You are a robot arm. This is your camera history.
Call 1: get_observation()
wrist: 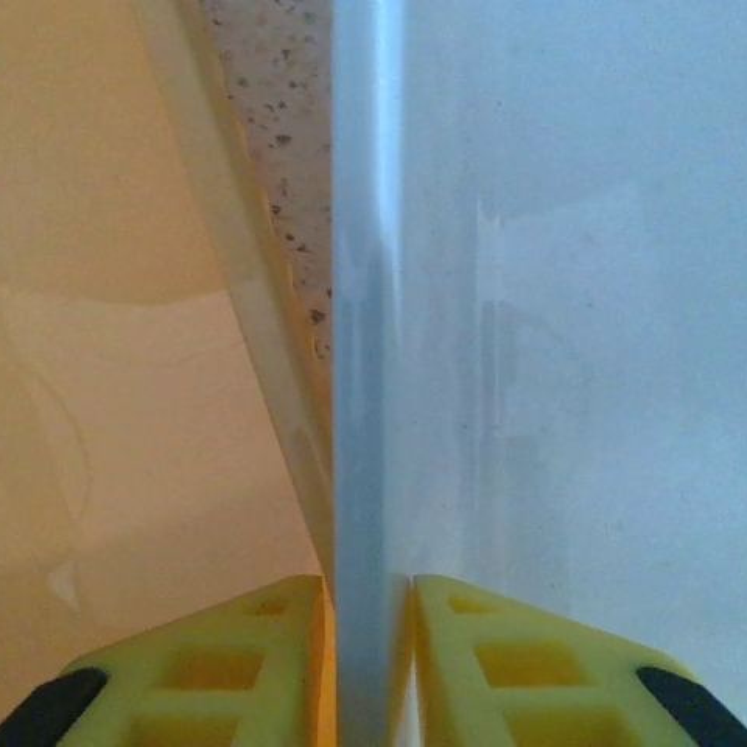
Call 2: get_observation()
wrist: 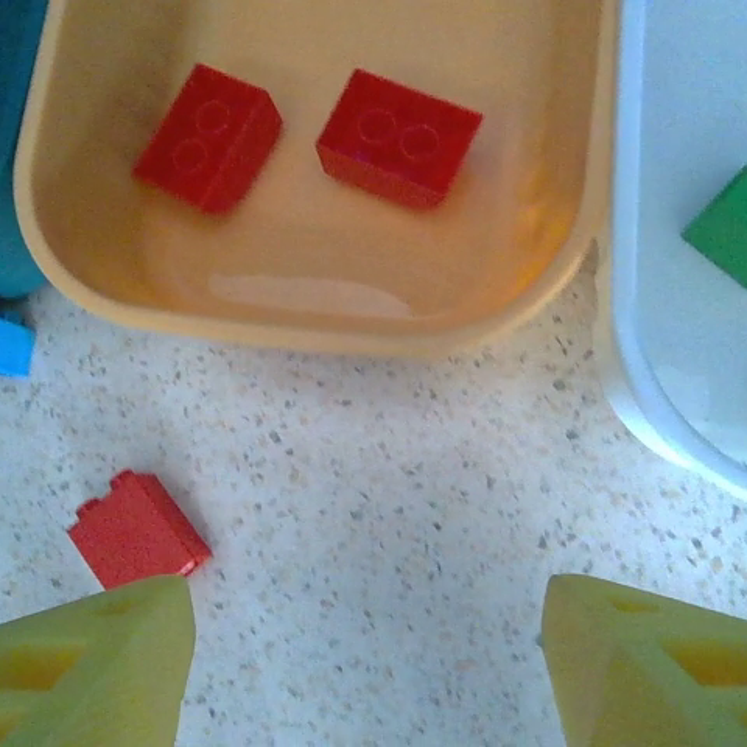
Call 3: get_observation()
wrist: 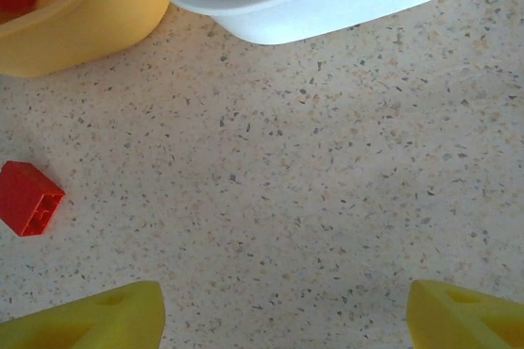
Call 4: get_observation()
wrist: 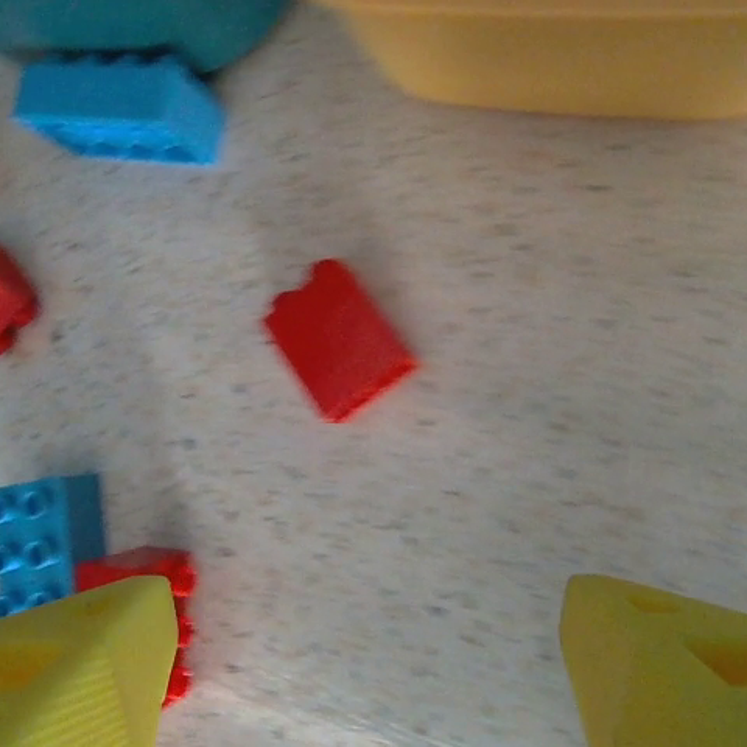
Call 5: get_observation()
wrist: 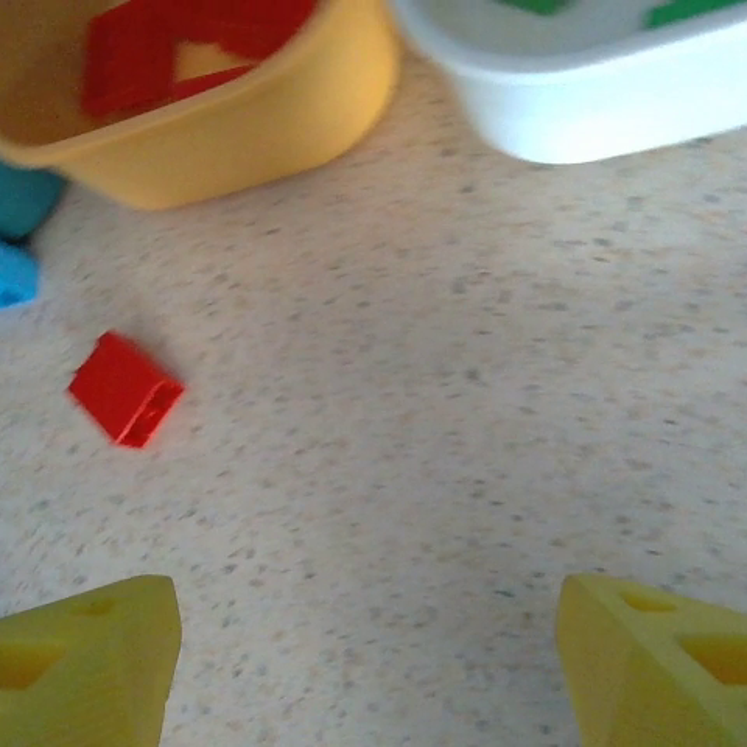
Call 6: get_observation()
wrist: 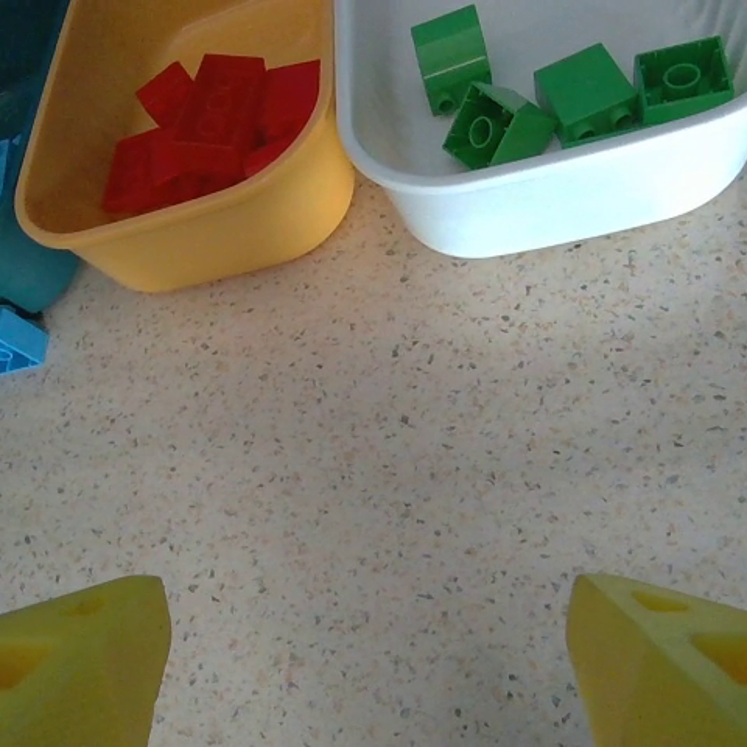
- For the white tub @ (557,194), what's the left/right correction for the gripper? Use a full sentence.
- In the left-right direction, the white tub @ (557,194) is displaced from the claw by 2.6 in to the right.
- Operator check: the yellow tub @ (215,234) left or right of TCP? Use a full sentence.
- The yellow tub @ (215,234) lies to the gripper's left.
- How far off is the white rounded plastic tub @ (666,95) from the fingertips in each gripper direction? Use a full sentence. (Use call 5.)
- To touch the white rounded plastic tub @ (666,95), the robot must shift its gripper 3.0 in to the right, 2.7 in up and 4.0 in forward.
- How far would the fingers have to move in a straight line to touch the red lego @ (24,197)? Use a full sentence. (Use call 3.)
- The straight-line distance between the gripper tips and the red lego @ (24,197) is 7.9 in.
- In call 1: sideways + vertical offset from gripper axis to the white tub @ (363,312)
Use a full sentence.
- To point right at the white tub @ (363,312), I need to shift 0.0 in to the left and 1.8 in up.
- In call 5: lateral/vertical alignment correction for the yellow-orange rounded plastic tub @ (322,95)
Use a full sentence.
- Lining up the fingers on the yellow-orange rounded plastic tub @ (322,95) means moving them 0.5 in to the left and 2.7 in up.
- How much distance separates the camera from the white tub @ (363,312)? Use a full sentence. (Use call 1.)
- The white tub @ (363,312) has a depth from the camera of 2.9 in.
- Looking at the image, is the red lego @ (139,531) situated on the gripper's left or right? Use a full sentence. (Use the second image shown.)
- With the gripper as reference, the red lego @ (139,531) sits to the left.
